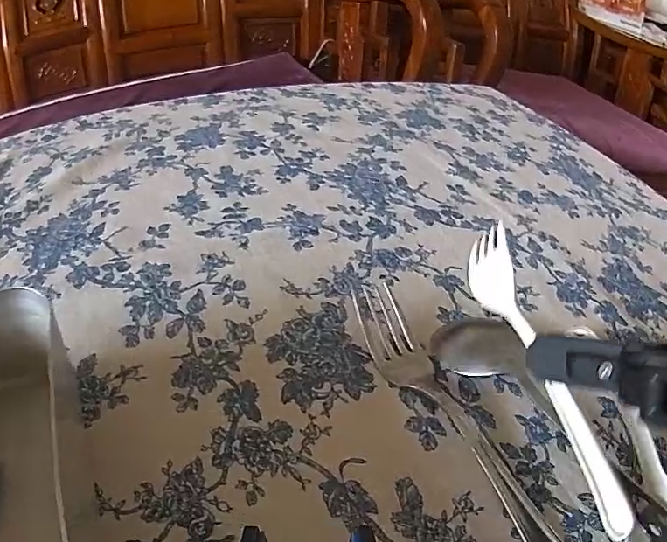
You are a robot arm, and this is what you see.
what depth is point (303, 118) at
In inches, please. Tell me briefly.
Along the camera's viewing axis, point (303, 118) is 21.3 inches out.
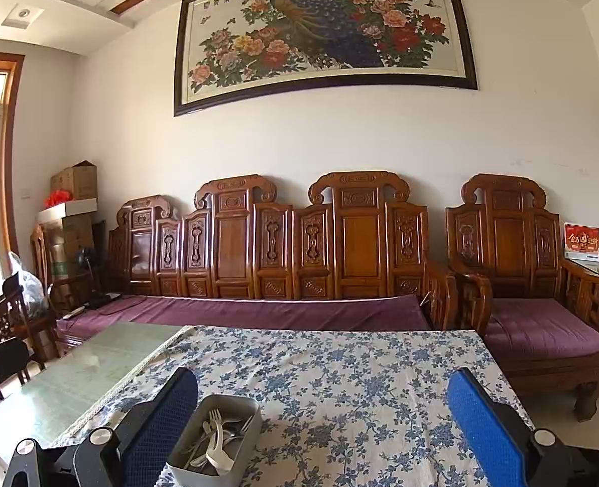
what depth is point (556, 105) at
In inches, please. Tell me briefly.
Along the camera's viewing axis, point (556, 105) is 48.6 inches out.
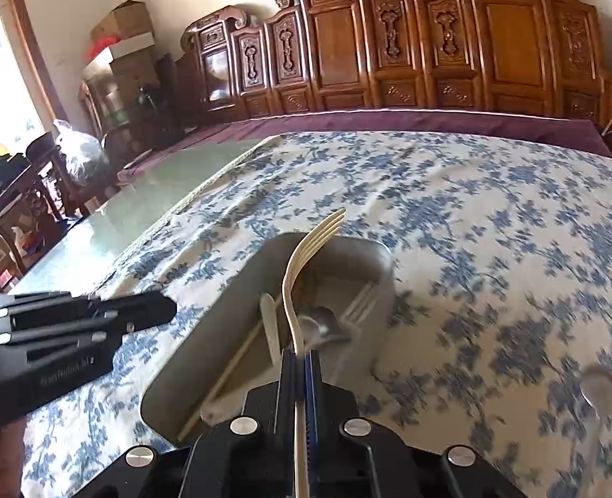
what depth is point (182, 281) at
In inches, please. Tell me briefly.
Along the camera's viewing axis, point (182, 281) is 15.3 inches out.
